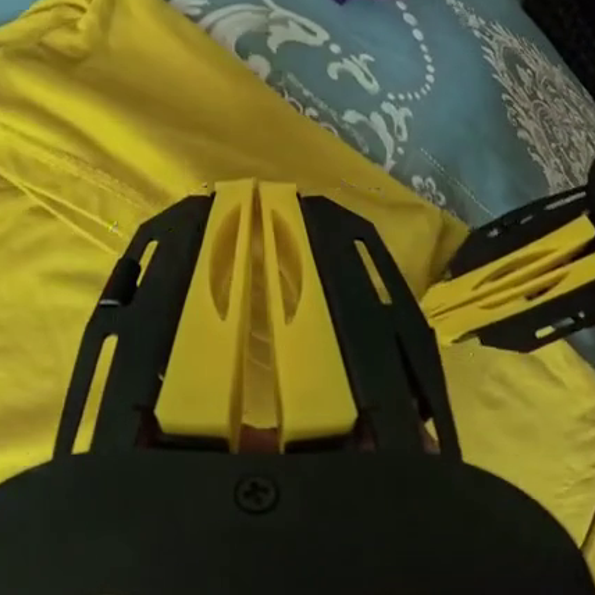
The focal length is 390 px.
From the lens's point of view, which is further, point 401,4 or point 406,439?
point 401,4

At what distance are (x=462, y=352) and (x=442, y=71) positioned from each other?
1.043ft

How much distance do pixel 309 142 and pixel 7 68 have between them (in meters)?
0.21

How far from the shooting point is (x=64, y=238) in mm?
186

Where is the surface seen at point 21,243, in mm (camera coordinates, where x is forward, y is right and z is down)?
(175, -147, -21)

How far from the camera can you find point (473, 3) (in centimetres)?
49.0

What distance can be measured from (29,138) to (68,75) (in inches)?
1.89

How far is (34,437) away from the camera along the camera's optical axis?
170mm

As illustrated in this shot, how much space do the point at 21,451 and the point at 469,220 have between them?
15.38 inches

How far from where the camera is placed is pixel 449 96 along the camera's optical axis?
0.39 metres

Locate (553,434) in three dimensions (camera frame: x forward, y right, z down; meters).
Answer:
(0.360, 0.268, 0.158)

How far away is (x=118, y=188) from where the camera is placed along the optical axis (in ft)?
0.64

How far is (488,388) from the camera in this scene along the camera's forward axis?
1.058 feet

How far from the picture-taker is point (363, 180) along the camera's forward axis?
279 millimetres

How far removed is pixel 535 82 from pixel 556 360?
18.10 inches

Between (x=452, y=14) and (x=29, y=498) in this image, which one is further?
(x=452, y=14)

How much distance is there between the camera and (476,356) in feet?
1.04

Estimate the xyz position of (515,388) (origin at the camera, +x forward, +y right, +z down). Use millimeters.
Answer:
(339, 202, 94)

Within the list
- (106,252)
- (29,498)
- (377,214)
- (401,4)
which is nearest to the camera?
(29,498)

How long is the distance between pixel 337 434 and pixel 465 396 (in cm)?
27.7

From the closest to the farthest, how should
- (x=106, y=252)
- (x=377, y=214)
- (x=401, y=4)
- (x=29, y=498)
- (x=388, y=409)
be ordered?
(x=29, y=498) < (x=388, y=409) < (x=106, y=252) < (x=377, y=214) < (x=401, y=4)

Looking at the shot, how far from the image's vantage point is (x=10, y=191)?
0.17 m

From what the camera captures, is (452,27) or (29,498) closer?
(29,498)
